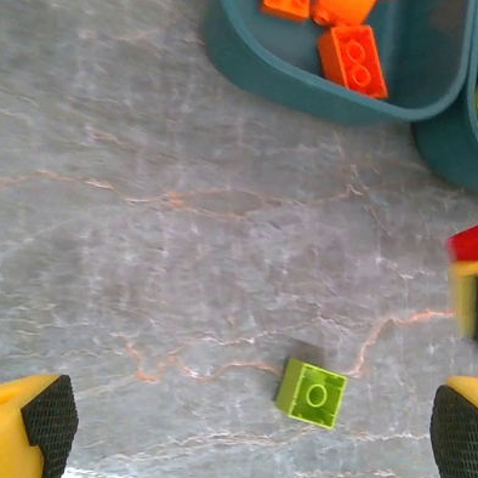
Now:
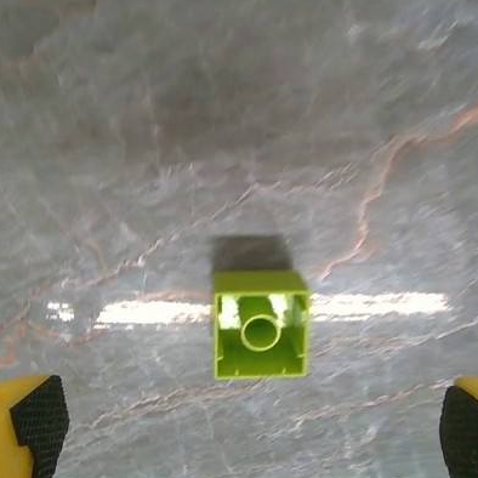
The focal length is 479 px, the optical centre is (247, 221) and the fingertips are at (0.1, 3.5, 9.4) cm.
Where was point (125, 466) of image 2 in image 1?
out of view
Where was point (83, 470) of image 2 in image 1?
out of view
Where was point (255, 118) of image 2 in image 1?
[329, 283]
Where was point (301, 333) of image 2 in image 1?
[335, 401]
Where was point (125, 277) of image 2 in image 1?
[241, 346]
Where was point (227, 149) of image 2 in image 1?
[312, 293]
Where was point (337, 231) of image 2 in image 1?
[349, 356]
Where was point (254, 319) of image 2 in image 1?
[315, 386]
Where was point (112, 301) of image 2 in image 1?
[228, 359]
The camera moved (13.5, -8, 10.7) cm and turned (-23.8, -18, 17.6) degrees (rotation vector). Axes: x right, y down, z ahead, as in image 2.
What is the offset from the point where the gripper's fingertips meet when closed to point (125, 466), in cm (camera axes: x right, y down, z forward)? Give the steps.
In image 1: out of view, so can't triangulate
Estimated depth ~ 19.2 cm
Right of the camera = (x - centre x) * depth / focal length = (125 - 247) * 19.2 / 479 = -4.9 cm
Down from the camera = (y - centre y) * depth / focal length = (466 - 221) * 19.2 / 479 = 9.8 cm
Offset = (right, down, depth) - fingertips = (-4.9, 9.8, 19.2) - (0.1, 3.5, 9.4) = (-5.0, 6.3, 9.8) cm
Would closing now pinch that exact spot? no
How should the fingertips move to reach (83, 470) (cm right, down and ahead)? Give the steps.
In image 1: out of view, so can't triangulate
Estimated depth ~ 19.0 cm
Right of the camera ~ -6.6 cm
Down from the camera ~ 10.0 cm
Offset = (right, down, depth) - fingertips = (-6.6, 10.0, 19.0) - (0.1, 3.5, 9.4) = (-6.7, 6.5, 9.6) cm
Would closing now pinch that exact spot? no
